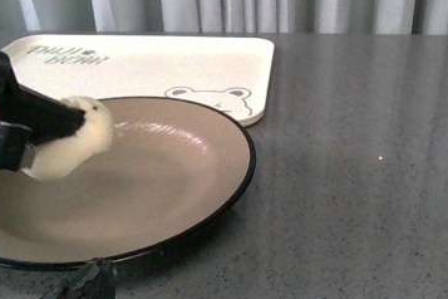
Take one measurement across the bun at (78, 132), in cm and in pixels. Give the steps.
True size: about 6.3 cm
Edges: (49, 180), (99, 100)
Size in pixels = sqrt((99 - 49)^2 + (180 - 100)^2) = 94 px
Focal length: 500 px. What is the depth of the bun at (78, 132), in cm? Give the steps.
Depth = focal length * true size / size in pixels = 500 * 6.3 / 94 = 33.5 cm
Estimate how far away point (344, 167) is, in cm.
44.8
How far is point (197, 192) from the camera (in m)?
0.367
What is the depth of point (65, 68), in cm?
65.6
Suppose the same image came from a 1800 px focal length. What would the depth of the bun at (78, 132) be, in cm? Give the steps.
Depth = focal length * true size / size in pixels = 1800 * 6.3 / 94 = 120.6 cm
